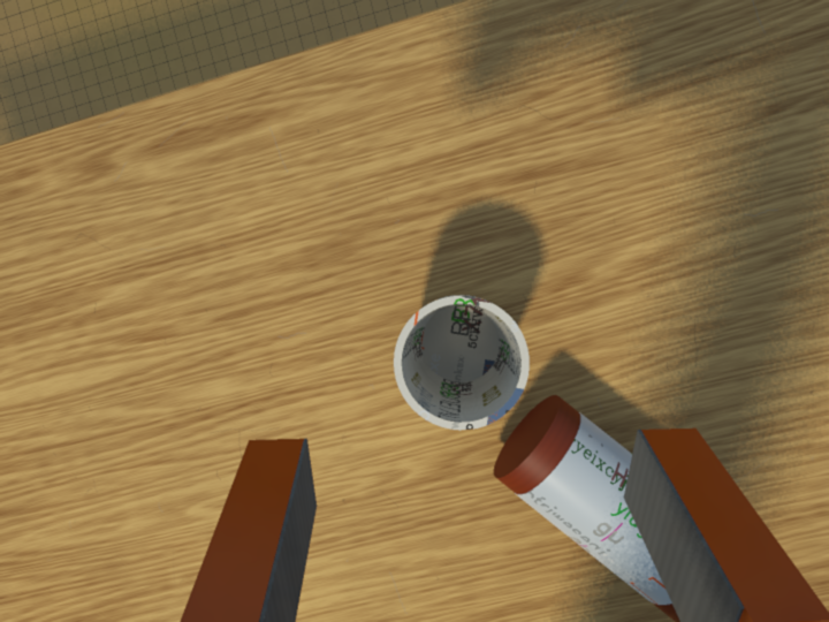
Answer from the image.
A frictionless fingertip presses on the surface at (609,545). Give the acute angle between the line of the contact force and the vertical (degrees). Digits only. 29
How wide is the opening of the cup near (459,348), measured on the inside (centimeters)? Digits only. 5.8
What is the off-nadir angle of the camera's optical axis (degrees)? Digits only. 6
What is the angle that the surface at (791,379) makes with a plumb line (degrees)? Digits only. 90
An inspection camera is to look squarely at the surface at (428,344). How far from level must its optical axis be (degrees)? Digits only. 90
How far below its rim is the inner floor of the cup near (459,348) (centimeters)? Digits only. 8.2
